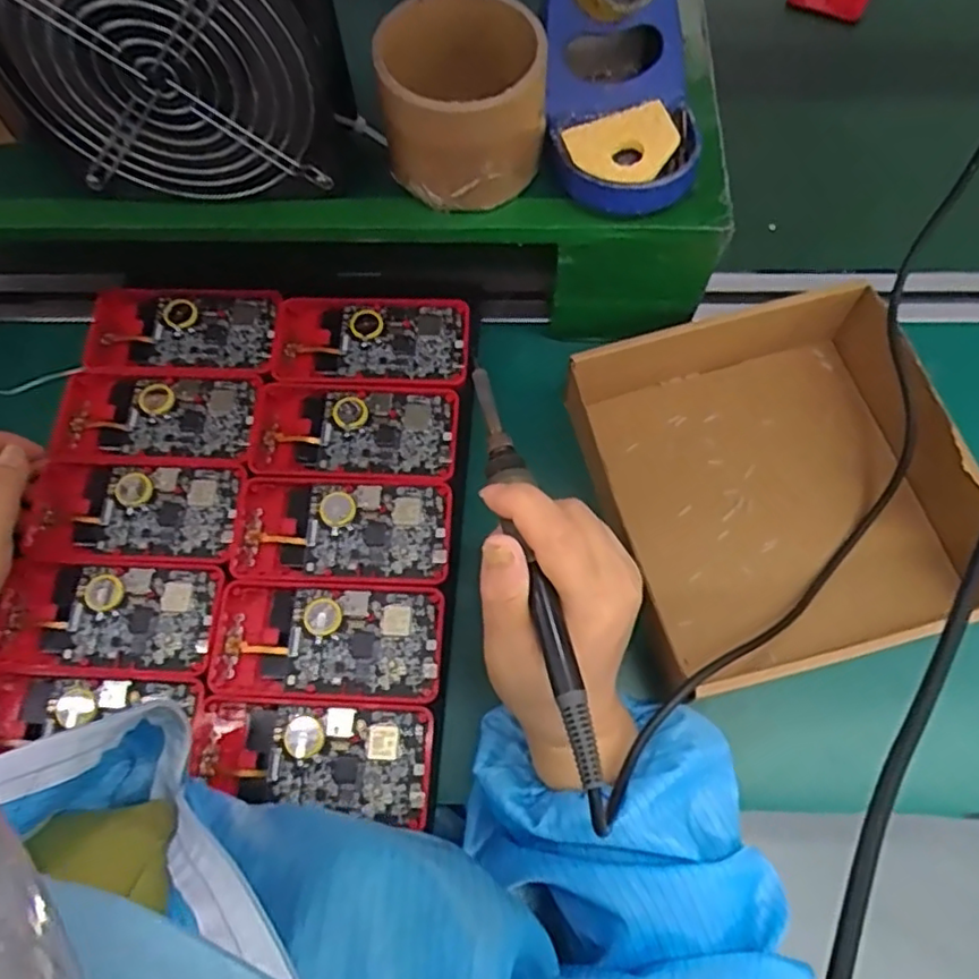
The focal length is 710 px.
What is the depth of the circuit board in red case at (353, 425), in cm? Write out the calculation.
Opposite edges: (254, 428), (457, 435)
True span: about 12.4 cm
Span in pixels = sqrt((457 - 254)^2 + (435 - 428)^2) = 203 px
Depth = focal length * true span / span in pixels = 710 * 12.4 / 203 = 43.4 cm
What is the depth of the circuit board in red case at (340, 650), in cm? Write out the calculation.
Opposite edges: (213, 637), (442, 647)
True span: about 12.5 cm
Span in pixels = sqrt((442 - 213)^2 + (647 - 637)^2) = 229 px
Depth = focal length * true span / span in pixels = 710 * 12.5 / 229 = 38.8 cm
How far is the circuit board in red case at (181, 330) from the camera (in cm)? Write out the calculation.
Opposite edges: (88, 327), (276, 331)
True span: about 12.2 cm
Span in pixels = sqrt((276 - 88)^2 + (331 - 327)^2) = 188 px
Depth = focal length * true span / span in pixels = 710 * 12.2 / 188 = 46.1 cm
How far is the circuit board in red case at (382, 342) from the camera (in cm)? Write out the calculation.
Opposite edges: (274, 340), (469, 342)
True span: about 12.5 cm
Span in pixels = sqrt((469 - 274)^2 + (342 - 340)^2) = 195 px
Depth = focal length * true span / span in pixels = 710 * 12.5 / 195 = 45.5 cm
